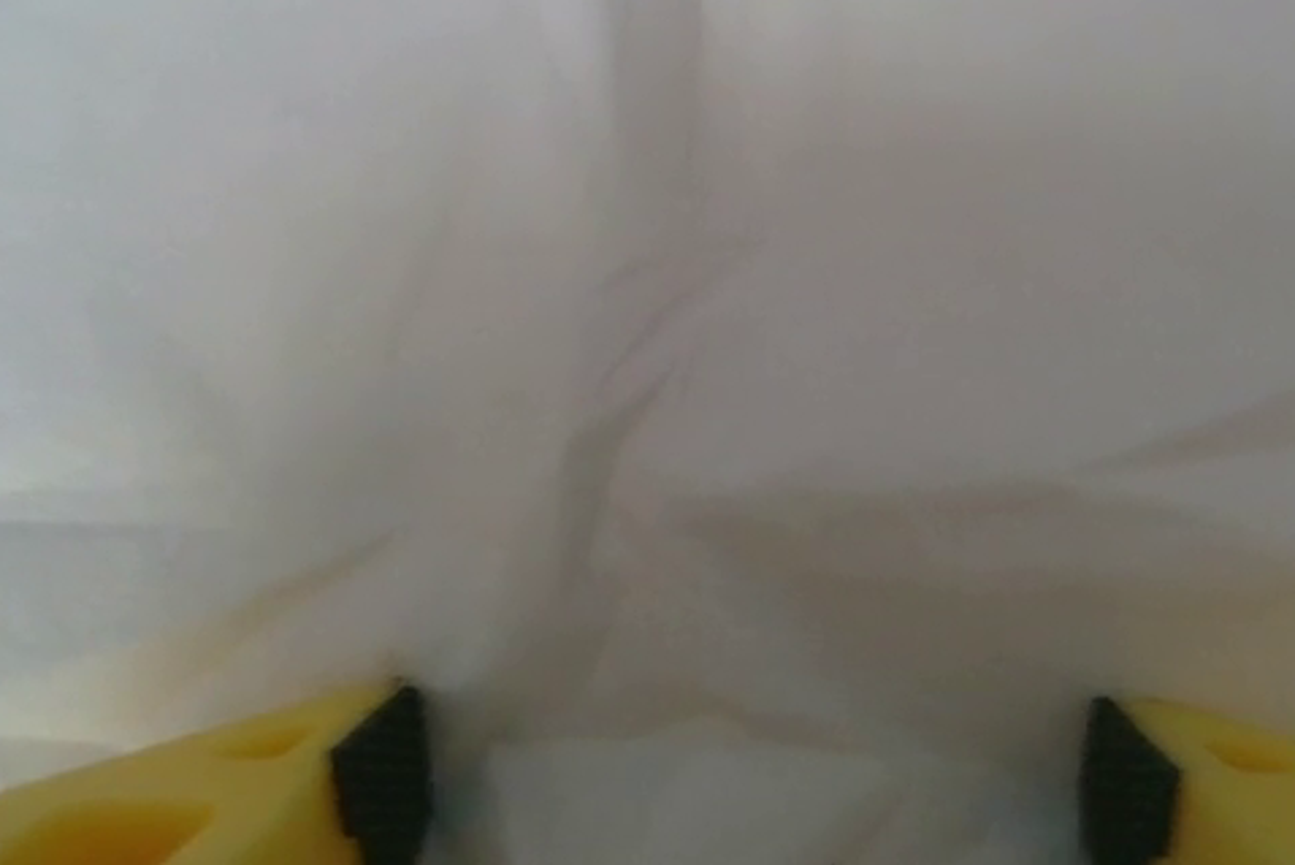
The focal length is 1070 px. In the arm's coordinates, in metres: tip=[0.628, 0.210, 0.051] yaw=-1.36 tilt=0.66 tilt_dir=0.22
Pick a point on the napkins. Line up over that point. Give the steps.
Napkins: at (746, 258)
Going straight down, the gripper lands at: (755, 747)
Error right in the picture ≈ -0.002 m
Error up in the picture ≈ 0.040 m
Picture right, in the arm's axes = (cos(yaw), sin(yaw)) = (cos(-1.36), sin(-1.36)) = (0.209, -0.978)
Picture up, in the arm's axes = (-sin(yaw), cos(yaw)) = (0.978, 0.209)
Move = error right × picture right + error up × picture up = -0.002 × (0.209, -0.978) + 0.040 × (0.978, 0.209) = (0.039, 0.010) m
Goal = tip + move = (0.628, 0.210) + (0.039, 0.010) = (0.667, 0.220) m
Distance to move = √(0.039² + 0.010²) = 0.040 m
Lined up to begin with (within 0.02 m)? 0.040 ≥ 0.02, so no
